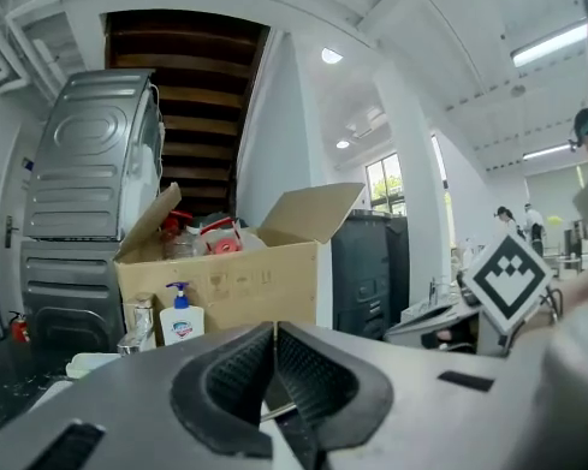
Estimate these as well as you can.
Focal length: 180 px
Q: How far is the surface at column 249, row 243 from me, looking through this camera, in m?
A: 0.560 m
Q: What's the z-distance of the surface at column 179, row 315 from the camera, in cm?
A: 30.4 cm
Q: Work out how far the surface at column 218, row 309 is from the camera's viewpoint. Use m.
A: 0.391 m
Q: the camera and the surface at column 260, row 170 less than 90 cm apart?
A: no
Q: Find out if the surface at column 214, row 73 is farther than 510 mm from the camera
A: yes
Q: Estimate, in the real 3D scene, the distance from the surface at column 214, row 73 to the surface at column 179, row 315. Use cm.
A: 173.5 cm
